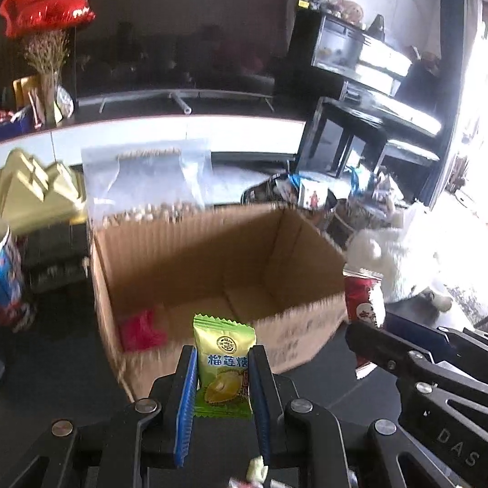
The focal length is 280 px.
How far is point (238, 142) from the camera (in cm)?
132.9
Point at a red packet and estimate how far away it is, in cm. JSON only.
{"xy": [141, 331], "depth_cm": 30.5}
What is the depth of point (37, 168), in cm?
31.7
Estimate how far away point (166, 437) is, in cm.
6.9
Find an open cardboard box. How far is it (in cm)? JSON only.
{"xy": [226, 265], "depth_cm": 36.3}
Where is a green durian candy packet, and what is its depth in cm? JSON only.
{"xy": [224, 365], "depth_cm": 11.8}
